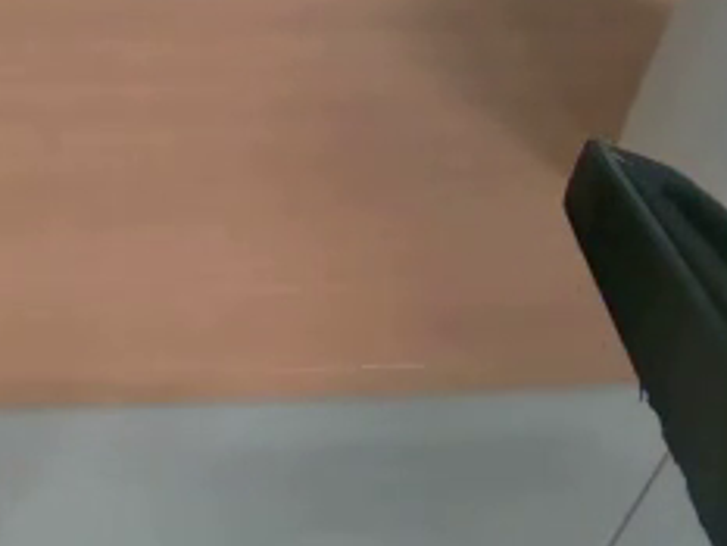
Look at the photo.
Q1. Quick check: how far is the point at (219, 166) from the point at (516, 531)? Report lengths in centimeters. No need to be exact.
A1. The distance from the point at (219, 166) to the point at (516, 531) is 25 centimeters.

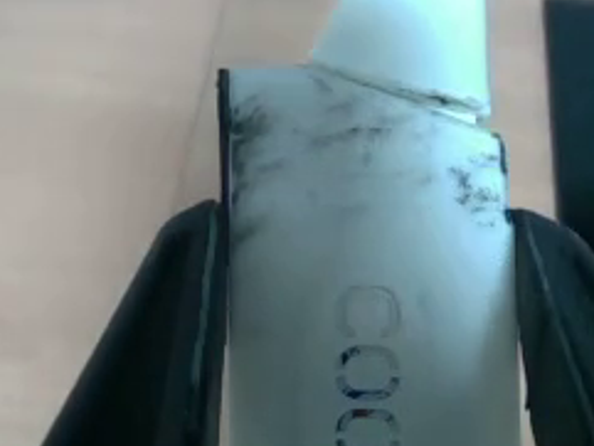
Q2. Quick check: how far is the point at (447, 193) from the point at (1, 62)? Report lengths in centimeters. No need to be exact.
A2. The distance from the point at (447, 193) to the point at (1, 62) is 41 centimeters.

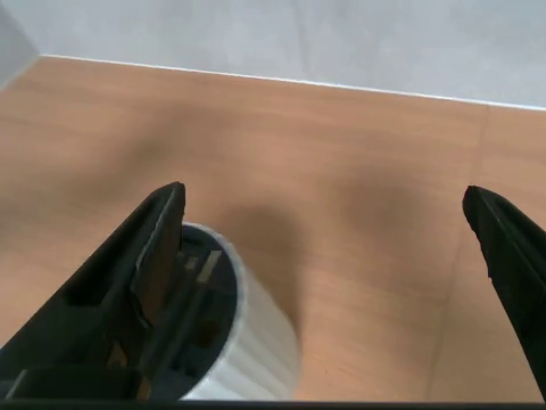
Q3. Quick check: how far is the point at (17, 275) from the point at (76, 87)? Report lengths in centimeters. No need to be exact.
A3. The distance from the point at (17, 275) to the point at (76, 87) is 53 centimeters.

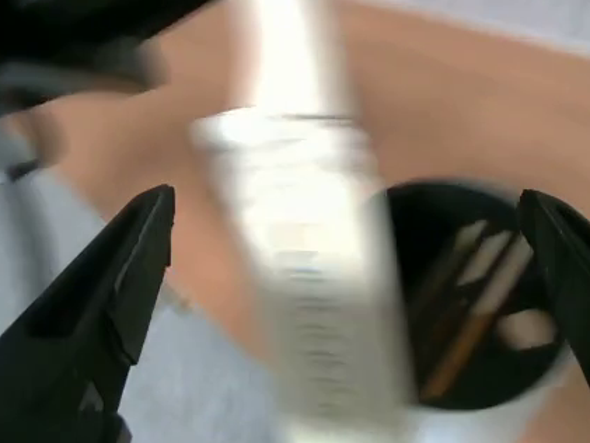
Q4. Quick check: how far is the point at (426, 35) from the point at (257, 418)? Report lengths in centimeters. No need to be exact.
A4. The distance from the point at (426, 35) to the point at (257, 418) is 104 centimeters.

